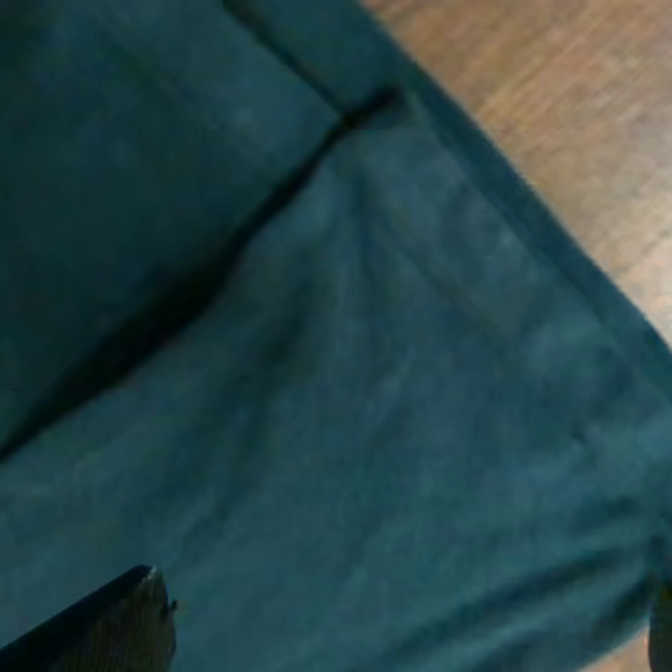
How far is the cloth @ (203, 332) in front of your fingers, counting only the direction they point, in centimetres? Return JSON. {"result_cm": 11}
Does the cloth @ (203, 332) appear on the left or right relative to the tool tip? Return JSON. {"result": "left"}
